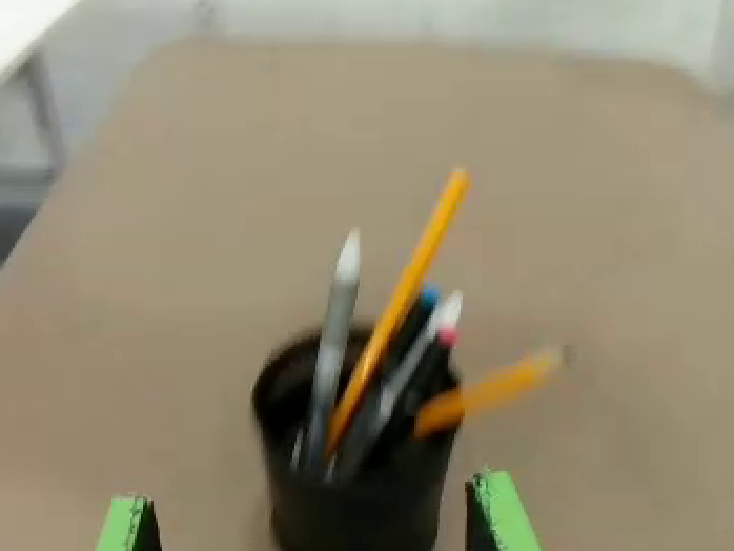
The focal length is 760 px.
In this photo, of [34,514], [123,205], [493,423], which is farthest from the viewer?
[123,205]

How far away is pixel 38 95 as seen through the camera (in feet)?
3.306

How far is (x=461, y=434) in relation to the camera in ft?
1.300

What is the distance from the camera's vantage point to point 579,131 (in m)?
0.641

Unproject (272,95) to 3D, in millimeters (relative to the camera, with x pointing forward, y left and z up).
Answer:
(679, 84, 164)

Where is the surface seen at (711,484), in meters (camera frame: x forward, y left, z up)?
(0.370, -0.187, -0.109)

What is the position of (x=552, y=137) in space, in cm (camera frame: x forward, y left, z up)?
(63.3, -15.9, 11.7)

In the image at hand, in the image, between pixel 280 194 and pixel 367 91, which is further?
pixel 367 91

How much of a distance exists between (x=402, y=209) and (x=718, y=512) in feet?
0.982

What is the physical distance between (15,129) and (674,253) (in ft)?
6.220

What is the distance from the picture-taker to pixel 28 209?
1985 millimetres

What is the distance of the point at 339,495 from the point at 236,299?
0.722 feet

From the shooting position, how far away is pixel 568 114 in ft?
2.182

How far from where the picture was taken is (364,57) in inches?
29.25

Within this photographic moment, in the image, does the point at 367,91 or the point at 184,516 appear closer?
the point at 184,516

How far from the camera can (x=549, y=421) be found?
0.403 m

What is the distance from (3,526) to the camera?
1.113 ft

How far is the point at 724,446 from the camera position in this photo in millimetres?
390

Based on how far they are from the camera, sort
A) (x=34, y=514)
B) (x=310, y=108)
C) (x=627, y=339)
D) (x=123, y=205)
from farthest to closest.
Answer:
(x=310, y=108)
(x=123, y=205)
(x=627, y=339)
(x=34, y=514)

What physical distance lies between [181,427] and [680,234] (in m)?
0.377

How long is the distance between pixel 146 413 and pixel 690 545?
0.297 metres

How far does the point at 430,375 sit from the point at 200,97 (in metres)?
0.456

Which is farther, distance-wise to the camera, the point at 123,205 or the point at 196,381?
the point at 123,205
